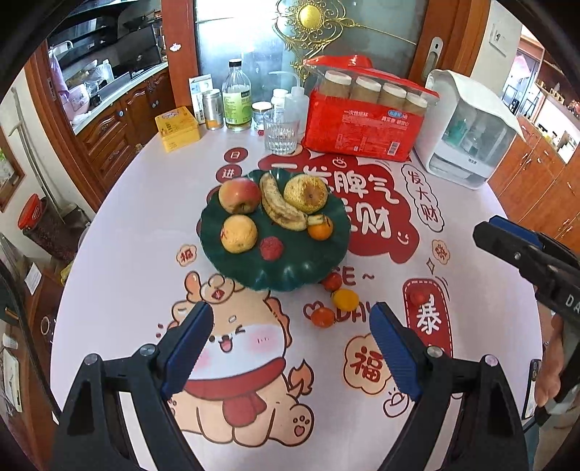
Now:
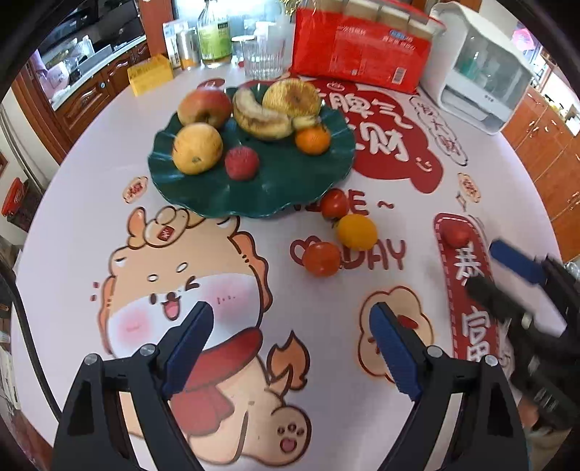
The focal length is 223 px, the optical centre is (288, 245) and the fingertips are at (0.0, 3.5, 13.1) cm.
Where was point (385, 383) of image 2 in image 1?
[360, 392]
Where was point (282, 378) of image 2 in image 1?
[297, 387]
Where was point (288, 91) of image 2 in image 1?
[304, 190]
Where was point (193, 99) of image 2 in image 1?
[232, 190]
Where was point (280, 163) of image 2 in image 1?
[297, 247]
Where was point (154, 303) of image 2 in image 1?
[213, 341]
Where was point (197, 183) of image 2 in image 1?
[239, 260]
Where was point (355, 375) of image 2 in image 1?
[340, 386]
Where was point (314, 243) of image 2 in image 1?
[318, 306]
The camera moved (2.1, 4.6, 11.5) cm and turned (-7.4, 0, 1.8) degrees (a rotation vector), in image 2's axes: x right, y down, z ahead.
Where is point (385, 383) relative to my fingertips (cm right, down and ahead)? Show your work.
Same point in image 1: (360, 392)
Lens distortion: too large to triangulate
Depth ≈ 15.0 cm
Right of the camera ≈ 8.2 cm
Down from the camera ≈ 11.7 cm
From the fingertips = (right, down, depth) - fingertips = (8.2, 11.7, 15.0) - (0.0, 3.5, 13.1) = (8.2, 8.2, 1.9) cm
Between the fingers? no
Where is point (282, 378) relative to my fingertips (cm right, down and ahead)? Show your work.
Same point in image 1: (297, 387)
Lens distortion: too large to triangulate
Depth ≈ 15.1 cm
Right of the camera ≈ -0.4 cm
Down from the camera ≈ 10.2 cm
From the fingertips = (right, down, depth) - fingertips = (-0.4, 10.2, 15.1) - (0.0, 3.5, 13.1) = (-0.4, 6.7, 2.0) cm
Between the fingers? no
